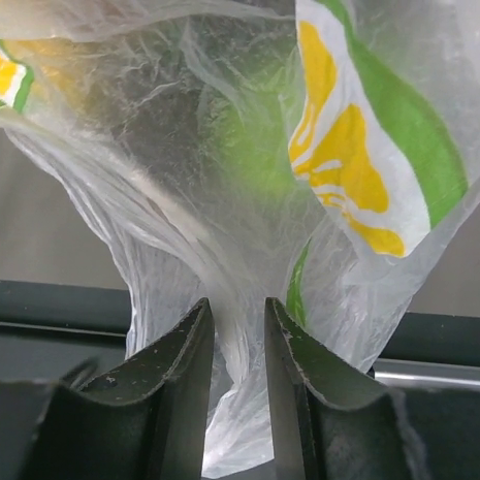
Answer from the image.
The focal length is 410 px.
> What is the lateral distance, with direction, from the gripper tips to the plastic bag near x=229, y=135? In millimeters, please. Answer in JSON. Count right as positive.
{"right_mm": -6}
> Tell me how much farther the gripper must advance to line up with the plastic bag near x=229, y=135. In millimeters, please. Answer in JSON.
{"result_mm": 98}
